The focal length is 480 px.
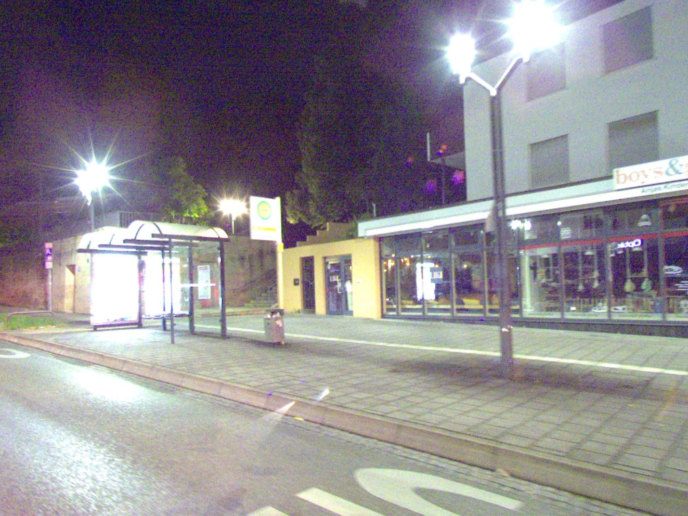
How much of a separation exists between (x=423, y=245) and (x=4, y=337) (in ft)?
40.0

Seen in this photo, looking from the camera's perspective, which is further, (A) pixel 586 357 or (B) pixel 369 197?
(B) pixel 369 197

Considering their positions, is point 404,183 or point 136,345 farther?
point 404,183

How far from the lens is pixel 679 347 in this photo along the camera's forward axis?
869cm

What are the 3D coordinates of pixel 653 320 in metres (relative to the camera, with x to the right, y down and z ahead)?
(6.77, 1.32, 10.38)

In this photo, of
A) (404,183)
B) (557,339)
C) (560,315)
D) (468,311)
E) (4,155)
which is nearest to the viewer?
(557,339)

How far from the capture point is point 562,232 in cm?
1186

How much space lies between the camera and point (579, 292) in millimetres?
13700

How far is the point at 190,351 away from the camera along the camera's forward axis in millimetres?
9759

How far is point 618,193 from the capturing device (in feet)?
34.1

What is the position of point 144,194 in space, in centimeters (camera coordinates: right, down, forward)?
(-1296, -397, 3146)

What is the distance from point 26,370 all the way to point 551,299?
478 inches

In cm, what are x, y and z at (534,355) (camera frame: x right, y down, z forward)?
(342, 169, 851)

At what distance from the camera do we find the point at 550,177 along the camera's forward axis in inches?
621

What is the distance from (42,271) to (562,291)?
2442 cm

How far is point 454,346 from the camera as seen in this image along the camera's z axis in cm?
962

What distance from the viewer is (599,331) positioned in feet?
36.8

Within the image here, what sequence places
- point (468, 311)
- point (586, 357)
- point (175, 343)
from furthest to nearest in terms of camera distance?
point (468, 311)
point (175, 343)
point (586, 357)

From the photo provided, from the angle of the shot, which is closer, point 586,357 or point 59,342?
point 586,357

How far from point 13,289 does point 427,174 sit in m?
23.3

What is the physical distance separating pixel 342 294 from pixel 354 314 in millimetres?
977

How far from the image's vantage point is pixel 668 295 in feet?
40.5

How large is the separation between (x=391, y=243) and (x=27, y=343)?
36.1ft
